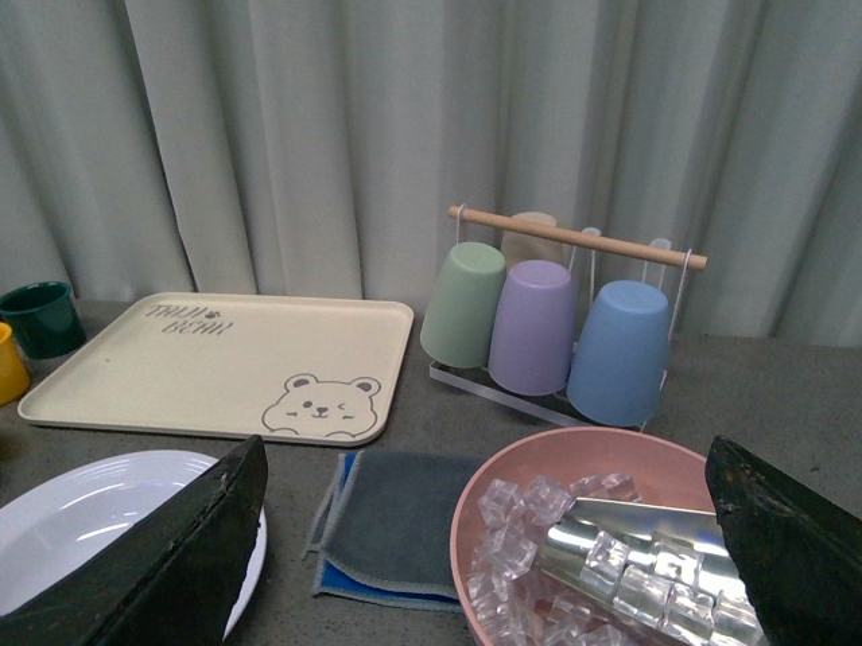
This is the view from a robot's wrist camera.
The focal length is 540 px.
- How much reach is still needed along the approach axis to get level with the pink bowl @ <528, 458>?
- Around 20.2 cm forward.
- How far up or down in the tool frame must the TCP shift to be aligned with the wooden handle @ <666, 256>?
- It's 10.7 cm down in the gripper's frame.
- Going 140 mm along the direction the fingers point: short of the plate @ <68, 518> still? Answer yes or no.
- yes
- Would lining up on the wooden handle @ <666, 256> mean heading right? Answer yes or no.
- yes
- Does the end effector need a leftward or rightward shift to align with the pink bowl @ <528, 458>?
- Right, judging by the image.
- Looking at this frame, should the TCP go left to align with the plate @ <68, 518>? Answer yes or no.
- yes
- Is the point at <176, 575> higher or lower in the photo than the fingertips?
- In the photo, the point at <176, 575> appears lower than the fingertips.
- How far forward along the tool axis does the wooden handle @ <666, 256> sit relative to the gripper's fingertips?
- The wooden handle @ <666, 256>: 35.7 cm.
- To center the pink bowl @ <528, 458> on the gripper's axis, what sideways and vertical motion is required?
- Go 5.9 cm right and 19.4 cm down.
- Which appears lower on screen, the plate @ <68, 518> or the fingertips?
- In the frame, the plate @ <68, 518> appears lower than the fingertips.
